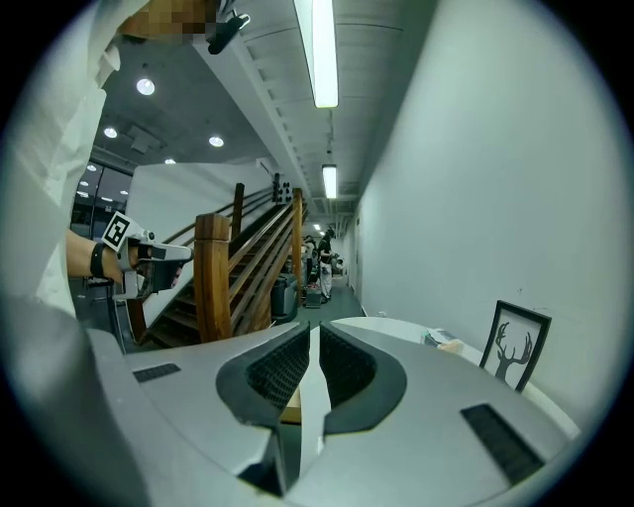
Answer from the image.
[INFO] the surface at x=397, y=221 depth from viewpoint: 1.1 m.
[INFO] the surface at x=218, y=222 or the surface at x=387, y=207 in front: The surface at x=218, y=222.
[INFO] the surface at x=275, y=294 depth from viewpoint: 2.0 m.
[INFO] the surface at x=424, y=150 camera range: 0.6 m.
[INFO] measured depth of the surface at x=221, y=172: 2.5 m.
